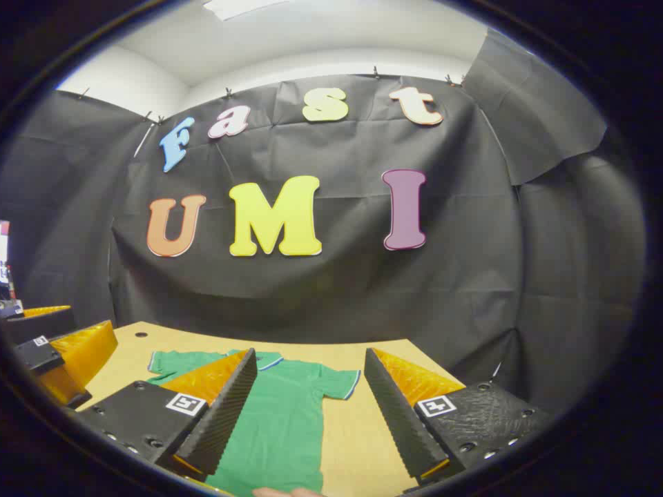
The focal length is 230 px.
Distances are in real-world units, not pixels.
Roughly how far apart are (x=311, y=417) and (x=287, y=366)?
0.237 m

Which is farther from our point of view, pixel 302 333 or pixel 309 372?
pixel 302 333

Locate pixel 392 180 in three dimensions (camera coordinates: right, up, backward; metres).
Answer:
(0.216, 0.267, -0.714)

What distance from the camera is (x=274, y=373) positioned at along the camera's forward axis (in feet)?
1.542

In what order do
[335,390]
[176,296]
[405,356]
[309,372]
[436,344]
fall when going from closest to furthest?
[335,390] < [309,372] < [405,356] < [436,344] < [176,296]

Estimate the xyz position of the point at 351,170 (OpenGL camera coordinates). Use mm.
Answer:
(75, 322, -754)

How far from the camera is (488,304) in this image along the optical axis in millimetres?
586

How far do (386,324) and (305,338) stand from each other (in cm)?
29.9

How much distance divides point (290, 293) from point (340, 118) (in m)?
0.832

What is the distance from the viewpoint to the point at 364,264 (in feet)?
2.398

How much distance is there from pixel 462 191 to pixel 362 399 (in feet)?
2.594

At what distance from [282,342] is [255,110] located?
1.187 meters

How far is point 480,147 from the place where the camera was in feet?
2.204

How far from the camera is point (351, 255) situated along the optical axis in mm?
730

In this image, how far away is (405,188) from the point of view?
707 mm

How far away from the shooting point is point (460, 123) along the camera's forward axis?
0.687 meters

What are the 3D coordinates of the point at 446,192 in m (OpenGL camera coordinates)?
(0.415, 0.229, -0.691)

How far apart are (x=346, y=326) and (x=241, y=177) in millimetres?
764

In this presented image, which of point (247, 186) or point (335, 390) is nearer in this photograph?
point (335, 390)

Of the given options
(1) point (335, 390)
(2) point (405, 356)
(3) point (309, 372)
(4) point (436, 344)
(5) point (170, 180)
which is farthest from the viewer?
(5) point (170, 180)

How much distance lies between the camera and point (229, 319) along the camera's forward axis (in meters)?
0.737

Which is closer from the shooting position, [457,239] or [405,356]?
[405,356]

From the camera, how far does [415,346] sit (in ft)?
2.107
